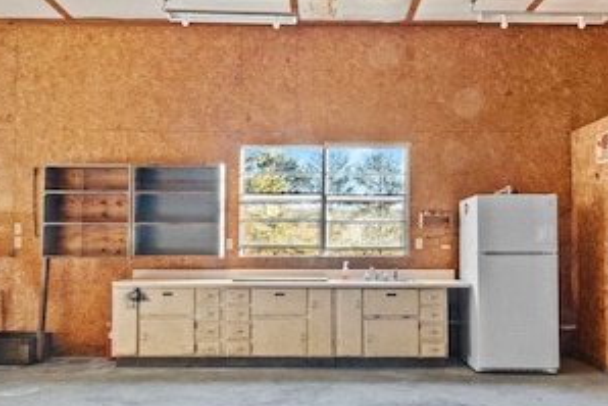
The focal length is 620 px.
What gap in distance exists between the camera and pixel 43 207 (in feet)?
22.2

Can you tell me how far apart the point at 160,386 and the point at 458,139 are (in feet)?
13.0

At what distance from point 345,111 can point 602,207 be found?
2.80 metres

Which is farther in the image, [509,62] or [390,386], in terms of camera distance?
[509,62]

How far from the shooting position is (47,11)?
662 centimetres

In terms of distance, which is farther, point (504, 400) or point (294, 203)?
point (294, 203)

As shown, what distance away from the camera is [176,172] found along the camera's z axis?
22.4 ft

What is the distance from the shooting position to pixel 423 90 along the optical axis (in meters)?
6.78

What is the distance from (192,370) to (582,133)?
4.63 meters

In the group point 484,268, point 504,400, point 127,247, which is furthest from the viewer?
point 127,247

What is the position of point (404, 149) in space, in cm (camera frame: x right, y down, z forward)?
(112, -57, 675)

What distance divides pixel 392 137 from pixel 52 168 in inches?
145

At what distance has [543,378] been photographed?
5419 mm

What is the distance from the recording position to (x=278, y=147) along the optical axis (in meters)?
6.81

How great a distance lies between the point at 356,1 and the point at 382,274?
109 inches

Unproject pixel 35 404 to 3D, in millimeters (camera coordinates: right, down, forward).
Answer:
(-2044, 1554, 4750)

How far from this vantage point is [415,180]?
263 inches

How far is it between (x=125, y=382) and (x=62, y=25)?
3.97 metres

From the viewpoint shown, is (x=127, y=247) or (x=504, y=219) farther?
(x=127, y=247)

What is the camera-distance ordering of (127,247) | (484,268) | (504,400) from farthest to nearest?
(127,247) → (484,268) → (504,400)

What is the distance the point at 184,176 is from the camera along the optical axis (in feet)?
22.4

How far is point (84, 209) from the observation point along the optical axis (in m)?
6.84

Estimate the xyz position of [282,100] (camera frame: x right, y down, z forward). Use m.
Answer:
(-0.22, -1.10, 6.83)
